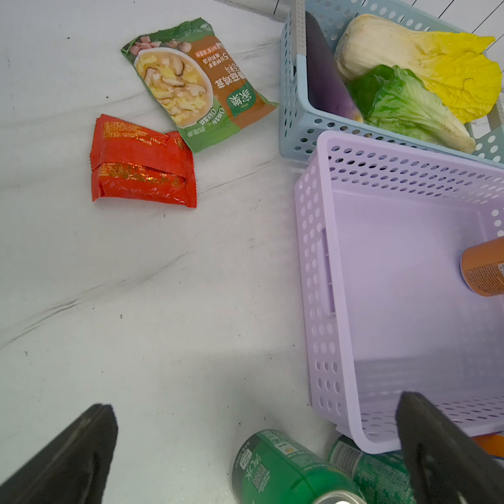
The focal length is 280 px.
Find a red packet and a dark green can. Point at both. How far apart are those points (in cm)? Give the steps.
Red packet: at (140, 160), depth ≈ 26.6 cm
Dark green can: at (280, 473), depth ≈ 18.3 cm
Offset across the image ≈ 24.6 cm
Depth offset = 26.6 - 18.3 = 8.3 cm
Total distance = sqrt(offset across the image^2 + depth offset^2) = sqrt(24.6^2 + 8.3^2) = 26.0 cm
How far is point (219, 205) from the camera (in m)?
0.306
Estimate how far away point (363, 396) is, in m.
0.298
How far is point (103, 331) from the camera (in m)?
0.242
